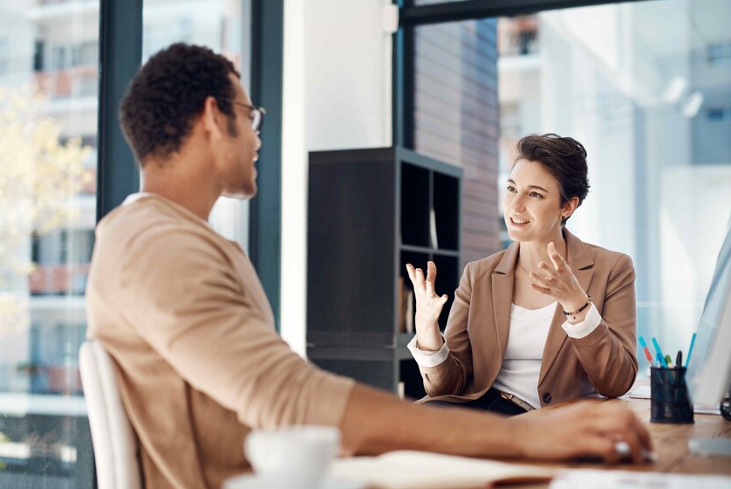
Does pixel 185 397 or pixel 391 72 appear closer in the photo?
pixel 185 397

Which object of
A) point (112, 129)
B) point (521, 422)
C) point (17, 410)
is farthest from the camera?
point (112, 129)

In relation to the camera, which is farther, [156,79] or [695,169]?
[695,169]

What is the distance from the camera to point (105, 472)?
1.23 metres

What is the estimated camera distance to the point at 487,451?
1156mm

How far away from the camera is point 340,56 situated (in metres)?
4.67

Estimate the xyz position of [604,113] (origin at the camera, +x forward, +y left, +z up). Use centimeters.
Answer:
(482, -130, 71)

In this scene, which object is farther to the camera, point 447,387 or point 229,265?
point 447,387

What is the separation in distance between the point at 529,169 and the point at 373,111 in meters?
2.32

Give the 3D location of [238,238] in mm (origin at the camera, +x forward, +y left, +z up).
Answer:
(4275, 613, 27)

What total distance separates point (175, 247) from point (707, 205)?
12.7ft

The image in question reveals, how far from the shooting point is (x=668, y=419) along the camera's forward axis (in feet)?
5.67

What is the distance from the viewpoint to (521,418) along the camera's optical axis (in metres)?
1.22

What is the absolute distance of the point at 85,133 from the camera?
10.3ft

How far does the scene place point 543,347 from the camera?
8.12ft

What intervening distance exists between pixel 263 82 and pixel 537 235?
7.13 feet

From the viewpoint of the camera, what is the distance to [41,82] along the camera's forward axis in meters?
2.90

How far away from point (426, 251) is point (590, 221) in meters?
0.99

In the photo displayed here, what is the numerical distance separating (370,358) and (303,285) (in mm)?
506

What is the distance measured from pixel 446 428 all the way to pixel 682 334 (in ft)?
12.3

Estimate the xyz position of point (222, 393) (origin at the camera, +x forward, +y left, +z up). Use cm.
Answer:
(113, 18, -19)

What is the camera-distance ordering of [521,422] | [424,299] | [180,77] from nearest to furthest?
[521,422] < [180,77] < [424,299]

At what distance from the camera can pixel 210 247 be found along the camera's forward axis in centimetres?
129
